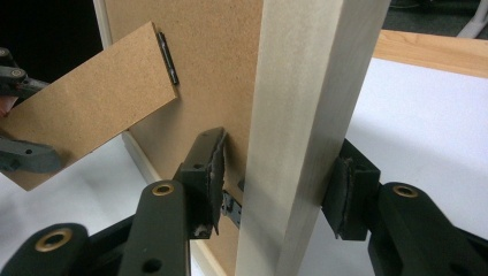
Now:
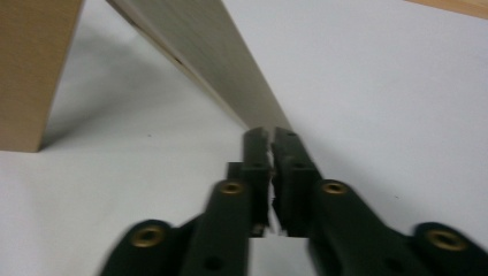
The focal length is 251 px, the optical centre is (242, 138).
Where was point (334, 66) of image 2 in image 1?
hidden
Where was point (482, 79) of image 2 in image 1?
out of view
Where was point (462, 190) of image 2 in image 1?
out of view
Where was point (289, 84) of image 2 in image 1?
hidden
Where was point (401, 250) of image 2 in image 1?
on the gripper
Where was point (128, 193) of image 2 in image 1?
out of view
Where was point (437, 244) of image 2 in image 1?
on the gripper
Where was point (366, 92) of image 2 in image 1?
hidden
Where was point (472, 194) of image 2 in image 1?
out of view
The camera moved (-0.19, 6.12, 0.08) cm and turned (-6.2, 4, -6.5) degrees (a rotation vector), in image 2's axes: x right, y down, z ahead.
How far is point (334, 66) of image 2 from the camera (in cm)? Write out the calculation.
Match in image 1: hidden, so can't triangulate
Estimated depth ≈ 21.5 cm
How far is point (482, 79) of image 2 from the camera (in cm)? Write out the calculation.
Match in image 1: out of view, so can't triangulate
Estimated depth ≈ 18.3 cm
